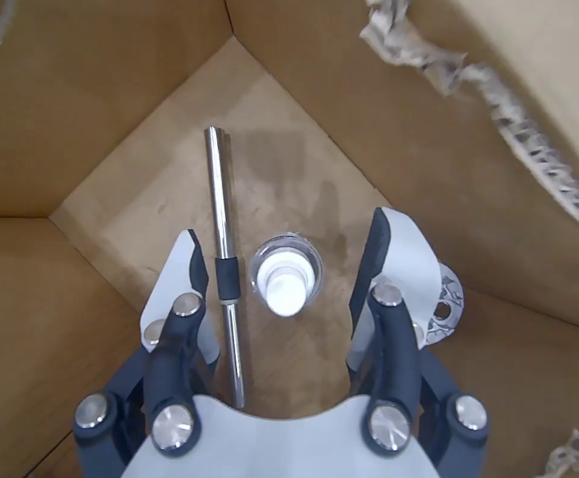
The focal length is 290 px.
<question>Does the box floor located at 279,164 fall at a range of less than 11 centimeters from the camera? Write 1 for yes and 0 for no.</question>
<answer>0</answer>
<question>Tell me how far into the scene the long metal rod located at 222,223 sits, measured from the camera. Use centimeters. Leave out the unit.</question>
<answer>22.3</answer>
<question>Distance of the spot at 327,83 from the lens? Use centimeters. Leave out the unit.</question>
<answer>17.0</answer>
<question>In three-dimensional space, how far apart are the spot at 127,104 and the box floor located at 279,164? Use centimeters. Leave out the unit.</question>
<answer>12.4</answer>
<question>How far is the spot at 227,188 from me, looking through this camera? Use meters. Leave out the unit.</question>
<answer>0.225</answer>
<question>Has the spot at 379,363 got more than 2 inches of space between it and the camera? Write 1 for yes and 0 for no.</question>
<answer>1</answer>
